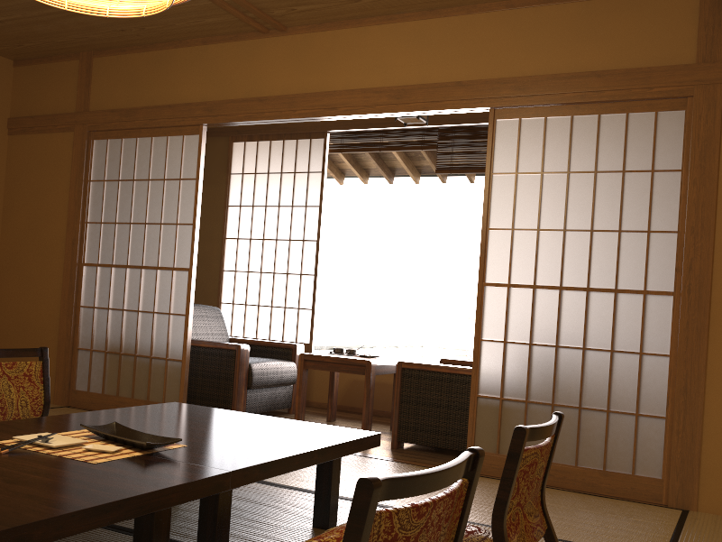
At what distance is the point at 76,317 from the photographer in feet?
18.1

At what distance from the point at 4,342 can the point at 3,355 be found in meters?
2.59

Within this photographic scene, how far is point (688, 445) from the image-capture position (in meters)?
3.76

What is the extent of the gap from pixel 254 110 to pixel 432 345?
24.4 ft

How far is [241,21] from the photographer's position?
4833 mm

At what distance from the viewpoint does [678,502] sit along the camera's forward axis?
376 centimetres

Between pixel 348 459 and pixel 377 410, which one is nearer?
pixel 348 459

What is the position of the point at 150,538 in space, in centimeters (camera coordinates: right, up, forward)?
(-54, -69, 202)

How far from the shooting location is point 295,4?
14.8ft

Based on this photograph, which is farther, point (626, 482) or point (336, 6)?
point (336, 6)

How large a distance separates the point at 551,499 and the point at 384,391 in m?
2.62

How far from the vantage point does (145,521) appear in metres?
2.03

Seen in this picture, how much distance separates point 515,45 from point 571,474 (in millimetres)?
2226

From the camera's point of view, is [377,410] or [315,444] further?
[377,410]

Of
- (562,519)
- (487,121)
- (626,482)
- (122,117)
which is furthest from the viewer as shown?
(487,121)

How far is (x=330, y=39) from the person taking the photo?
15.6 ft

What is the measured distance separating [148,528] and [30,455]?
401 millimetres

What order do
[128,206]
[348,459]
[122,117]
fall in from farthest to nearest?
[128,206], [122,117], [348,459]

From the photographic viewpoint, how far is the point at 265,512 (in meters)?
3.09

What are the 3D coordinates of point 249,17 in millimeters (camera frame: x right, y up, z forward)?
(-663, 1497, 4745)

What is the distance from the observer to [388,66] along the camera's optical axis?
180 inches

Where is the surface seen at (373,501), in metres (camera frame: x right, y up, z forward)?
(0.02, -0.38, 1.29)

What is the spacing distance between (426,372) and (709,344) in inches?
62.0
